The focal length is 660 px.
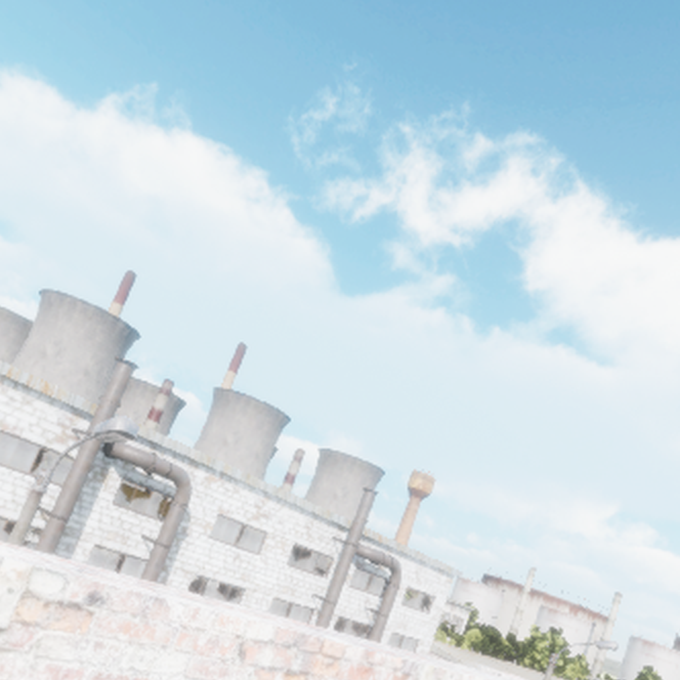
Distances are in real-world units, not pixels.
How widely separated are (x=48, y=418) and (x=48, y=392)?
926 millimetres

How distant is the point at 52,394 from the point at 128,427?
36.3 ft

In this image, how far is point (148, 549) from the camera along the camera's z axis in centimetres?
2311

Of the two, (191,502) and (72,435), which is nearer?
(72,435)

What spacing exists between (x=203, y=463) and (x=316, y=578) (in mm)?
8828

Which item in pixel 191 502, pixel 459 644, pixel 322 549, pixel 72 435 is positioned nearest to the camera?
pixel 72 435

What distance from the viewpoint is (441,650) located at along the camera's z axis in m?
53.8

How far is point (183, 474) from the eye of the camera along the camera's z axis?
74.7 ft

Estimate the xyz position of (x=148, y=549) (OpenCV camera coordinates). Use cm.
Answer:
(-713, 789, 2311)

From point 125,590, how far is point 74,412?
69.1 ft

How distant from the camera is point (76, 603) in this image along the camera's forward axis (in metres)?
1.90

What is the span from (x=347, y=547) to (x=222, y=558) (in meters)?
6.27

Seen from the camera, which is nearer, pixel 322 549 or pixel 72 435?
pixel 72 435

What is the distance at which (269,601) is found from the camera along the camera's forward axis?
2711 centimetres

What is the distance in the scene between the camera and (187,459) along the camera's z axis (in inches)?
957

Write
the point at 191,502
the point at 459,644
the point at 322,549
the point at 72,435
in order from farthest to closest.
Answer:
the point at 459,644 > the point at 322,549 > the point at 191,502 > the point at 72,435

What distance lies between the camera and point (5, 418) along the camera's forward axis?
65.0 feet

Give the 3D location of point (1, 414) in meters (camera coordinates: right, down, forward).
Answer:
(-10.50, 2.43, 19.73)

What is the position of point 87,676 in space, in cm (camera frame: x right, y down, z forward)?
(-81, 108, 191)

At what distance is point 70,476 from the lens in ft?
65.9

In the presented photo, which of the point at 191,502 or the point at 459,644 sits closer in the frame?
the point at 191,502

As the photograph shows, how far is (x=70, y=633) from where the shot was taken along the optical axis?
1.88 metres

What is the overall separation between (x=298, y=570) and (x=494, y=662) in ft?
143
